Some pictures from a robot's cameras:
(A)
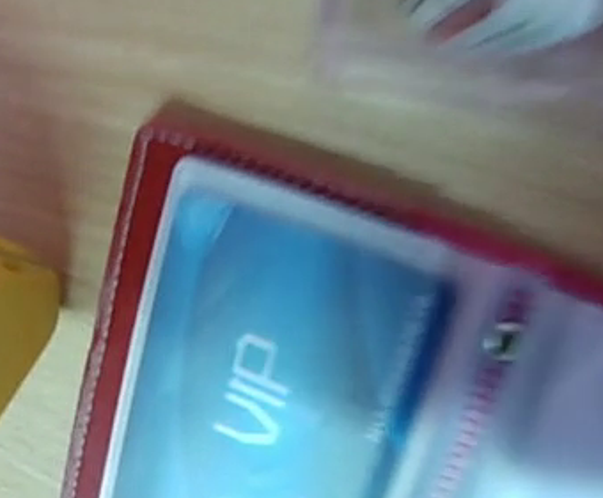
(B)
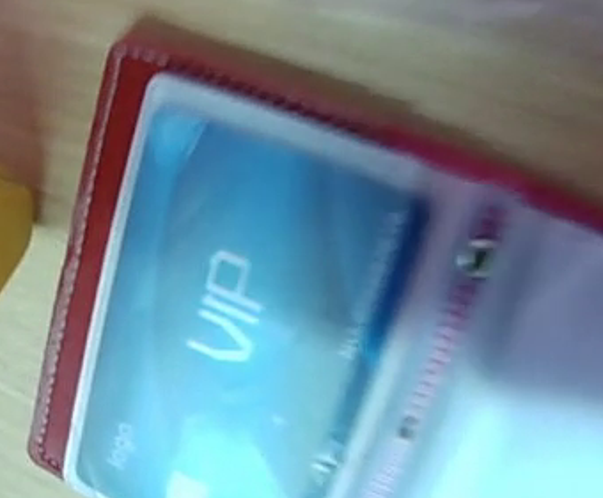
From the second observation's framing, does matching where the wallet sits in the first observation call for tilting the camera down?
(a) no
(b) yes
a
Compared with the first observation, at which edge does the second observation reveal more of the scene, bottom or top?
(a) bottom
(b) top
a
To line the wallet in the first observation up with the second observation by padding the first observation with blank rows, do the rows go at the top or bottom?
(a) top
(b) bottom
b
